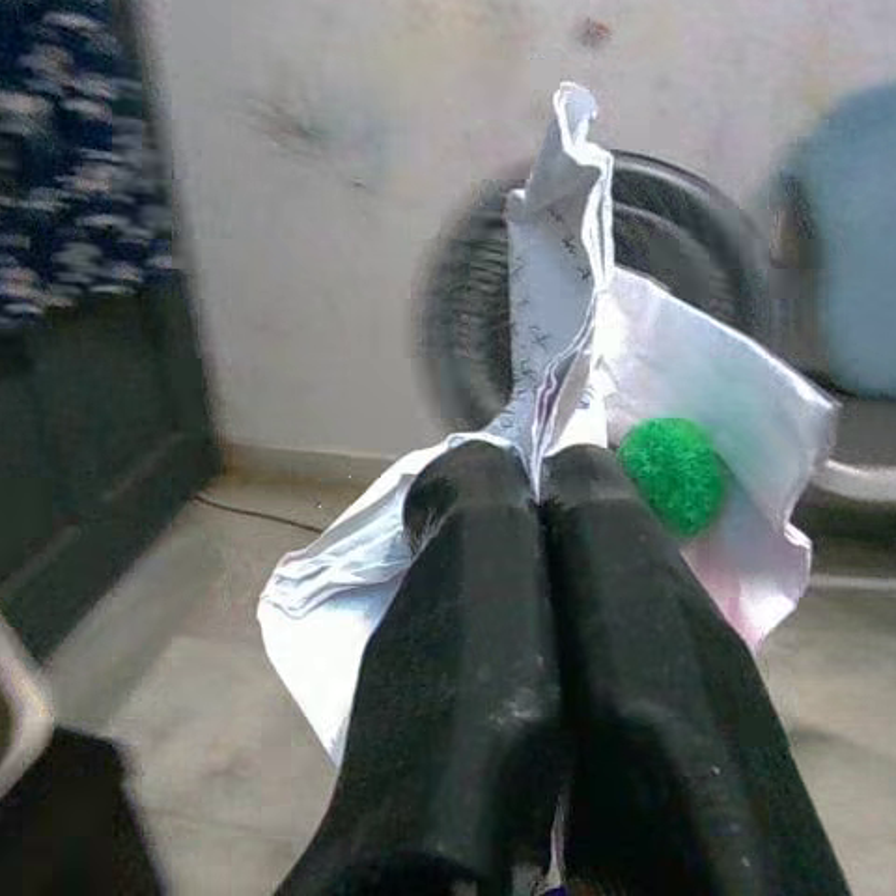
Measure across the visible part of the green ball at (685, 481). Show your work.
Real span ≈ 1.9 cm
Opposite edges: (646, 420), (712, 523)
Span in the image = √((712 - 646)² + (523 - 420)²) = 122 px
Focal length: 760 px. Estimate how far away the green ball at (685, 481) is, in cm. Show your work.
Depth = focal length × real span / span in the image = 760 × 1.9 / 122 = 11.8 cm
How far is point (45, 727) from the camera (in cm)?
45.5
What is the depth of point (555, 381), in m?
0.111
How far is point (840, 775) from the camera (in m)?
0.966
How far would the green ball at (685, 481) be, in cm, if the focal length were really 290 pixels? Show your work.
Depth = focal length × real span / span in the image = 290 × 1.9 / 122 = 4.5 cm
